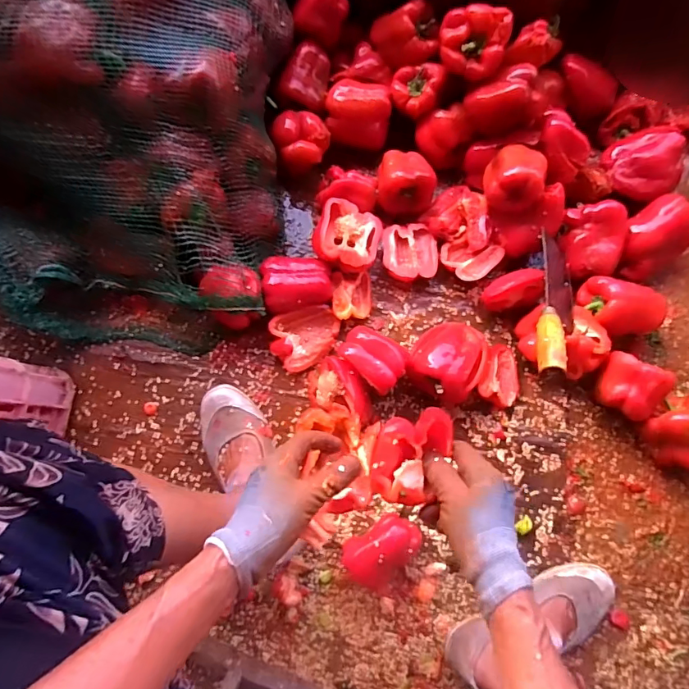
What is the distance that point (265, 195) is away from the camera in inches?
26.50

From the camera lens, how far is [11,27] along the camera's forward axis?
1.775 feet

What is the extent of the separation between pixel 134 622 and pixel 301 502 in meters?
0.136

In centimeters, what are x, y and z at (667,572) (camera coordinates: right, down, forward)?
(45.6, 32.3, 65.6)

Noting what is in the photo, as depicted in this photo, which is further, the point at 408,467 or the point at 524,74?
the point at 524,74

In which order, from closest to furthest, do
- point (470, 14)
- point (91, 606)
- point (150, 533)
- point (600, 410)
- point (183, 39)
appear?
1. point (91, 606)
2. point (150, 533)
3. point (183, 39)
4. point (470, 14)
5. point (600, 410)

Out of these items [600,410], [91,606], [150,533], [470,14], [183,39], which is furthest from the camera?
[600,410]

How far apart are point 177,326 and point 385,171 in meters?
0.388

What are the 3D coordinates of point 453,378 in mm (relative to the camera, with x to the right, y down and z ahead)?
(145, 45, 617)

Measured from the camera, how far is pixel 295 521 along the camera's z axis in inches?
14.41

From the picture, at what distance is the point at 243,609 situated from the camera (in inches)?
24.50

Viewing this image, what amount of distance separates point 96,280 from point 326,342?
339 millimetres

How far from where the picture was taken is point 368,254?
2.214 ft

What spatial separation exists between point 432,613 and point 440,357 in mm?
347

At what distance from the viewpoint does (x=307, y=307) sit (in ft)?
2.214

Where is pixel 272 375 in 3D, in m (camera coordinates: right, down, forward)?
(-0.105, 0.045, 0.682)

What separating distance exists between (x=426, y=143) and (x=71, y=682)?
0.743 m

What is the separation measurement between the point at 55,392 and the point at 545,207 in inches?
28.72

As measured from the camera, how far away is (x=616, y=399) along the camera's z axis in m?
0.651

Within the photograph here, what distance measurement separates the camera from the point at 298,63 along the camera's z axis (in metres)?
0.705

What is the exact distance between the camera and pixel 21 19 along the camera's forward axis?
540mm

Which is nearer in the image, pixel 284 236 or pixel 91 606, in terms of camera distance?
pixel 91 606
